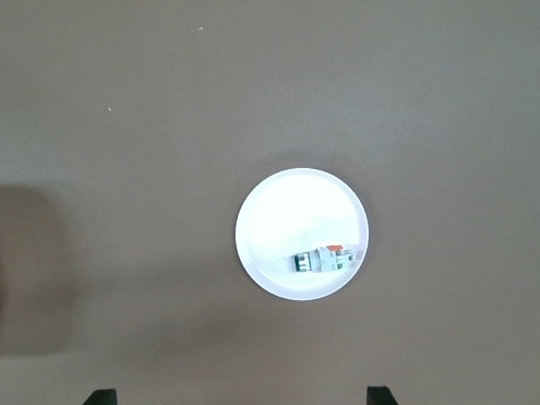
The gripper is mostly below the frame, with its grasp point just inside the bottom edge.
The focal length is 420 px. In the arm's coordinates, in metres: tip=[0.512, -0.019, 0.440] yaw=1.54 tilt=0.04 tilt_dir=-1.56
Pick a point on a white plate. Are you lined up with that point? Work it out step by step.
White plate: at (301, 210)
Where the gripper would land: (274, 247)
Error right in the picture ≈ 0.038 m
Error up in the picture ≈ 0.052 m
Picture right, in the arm's axes = (cos(yaw), sin(yaw)) = (cos(1.54), sin(1.54)) = (0.031, 1.000)
Picture up, in the arm's axes = (-sin(yaw), cos(yaw)) = (-1.000, 0.031)
Move = error right * picture right + error up * picture up = 0.038 * (0.031, 1.000) + 0.052 * (-1.000, 0.031) = (-0.051, 0.040) m
Goal = tip + move = (0.512, -0.019) + (-0.051, 0.040) = (0.461, 0.021) m
Length of the move = sqrt((-0.051)^2 + 0.040^2) = 0.065 m
Lined up (within 0.02 m)? 0.065 >= 0.02, so no
